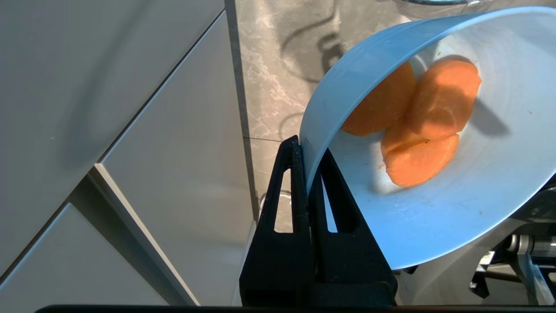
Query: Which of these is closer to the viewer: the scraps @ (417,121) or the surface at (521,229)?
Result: scraps @ (417,121)
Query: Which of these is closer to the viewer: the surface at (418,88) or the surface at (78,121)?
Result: surface at (418,88)
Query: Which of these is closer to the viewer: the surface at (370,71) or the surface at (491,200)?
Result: surface at (370,71)
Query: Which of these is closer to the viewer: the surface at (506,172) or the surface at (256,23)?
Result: surface at (506,172)
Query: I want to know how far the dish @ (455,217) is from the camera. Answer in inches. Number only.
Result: 5.8
